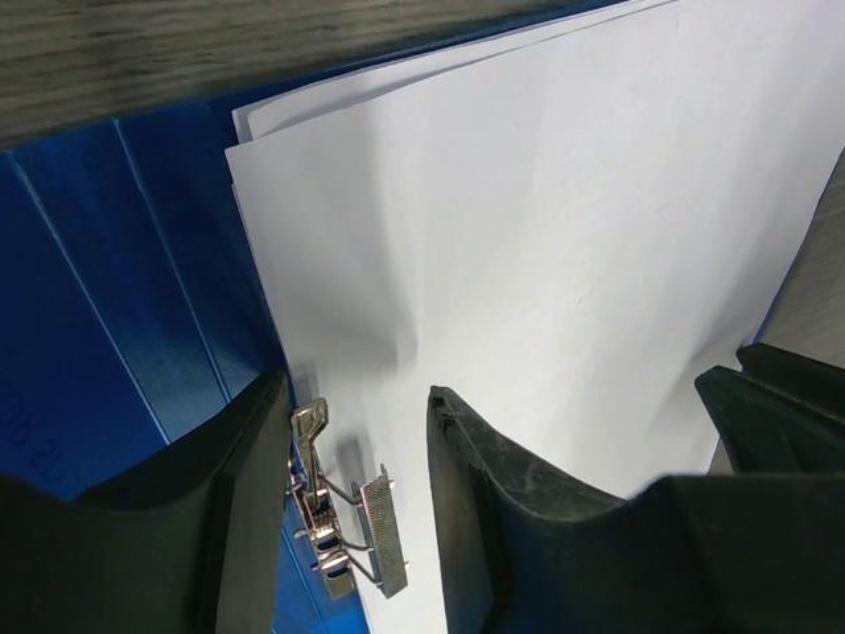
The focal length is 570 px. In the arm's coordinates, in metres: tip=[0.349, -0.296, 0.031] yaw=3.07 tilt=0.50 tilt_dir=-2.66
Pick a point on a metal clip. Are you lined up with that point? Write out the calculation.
Metal clip: pixel (371, 495)
Where the gripper would land: (342, 360)
Offset right in the image ≈ 0.005 m
Offset up in the image ≈ -0.049 m
Image right, in the arm's axes = (cos(yaw), sin(yaw)) = (cos(3.07), sin(3.07)) = (-0.997, 0.072)
Image up, in the arm's axes = (-sin(yaw), cos(yaw)) = (-0.072, -0.997)
Move = offset right · image right + offset up · image up = 0.005 · (-0.997, 0.072) + (-0.049) · (-0.072, -0.997) = (-0.001, 0.049) m
Goal = tip + move = (0.349, -0.296) + (-0.001, 0.049) = (0.348, -0.247) m
Length of the move = √((-0.001)² + 0.049²) = 0.049 m
Lined up (within 0.02 m)? 0.049 ≥ 0.02, so no
